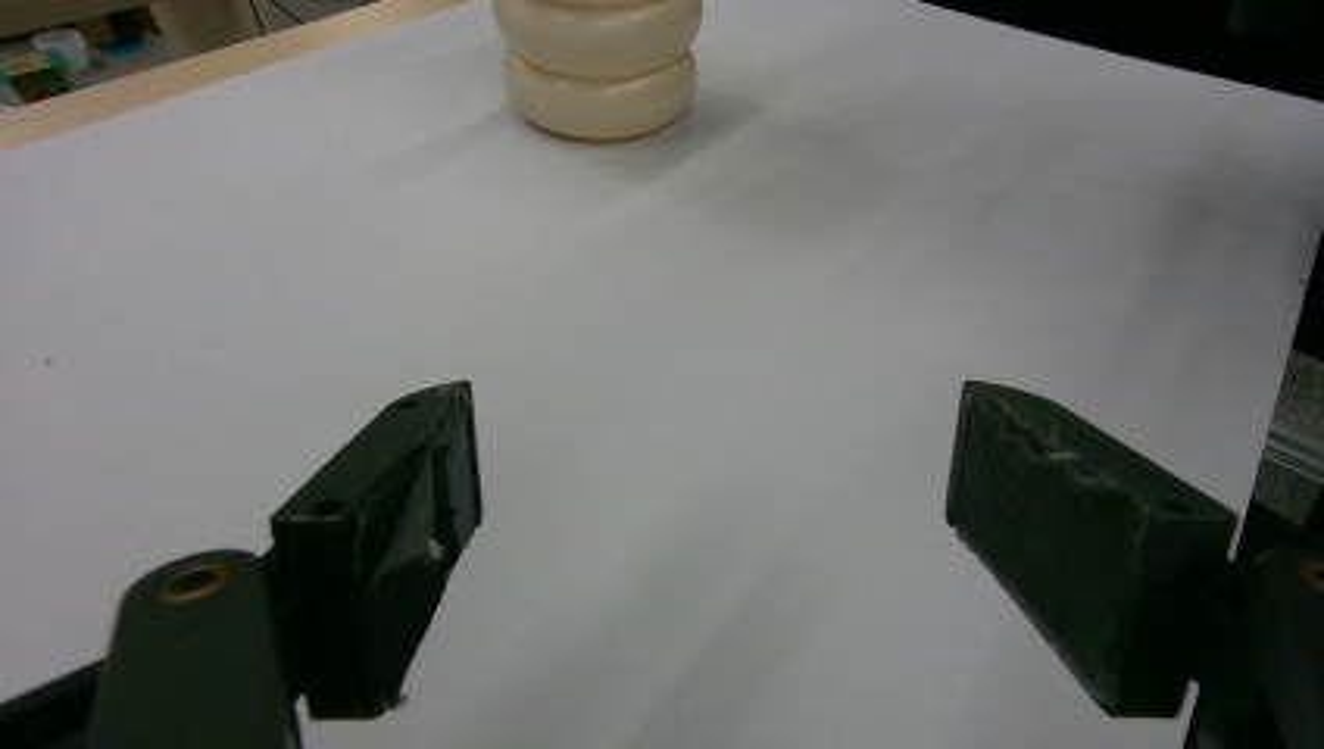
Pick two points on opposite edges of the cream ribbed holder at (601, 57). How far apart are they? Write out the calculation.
True span ≈ 9.7 cm
Opposite edges: (504, 70), (694, 70)
Span in pixels = 694 − 504 = 190 px
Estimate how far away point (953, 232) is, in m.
0.31
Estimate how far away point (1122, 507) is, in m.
0.07
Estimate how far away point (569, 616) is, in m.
0.18
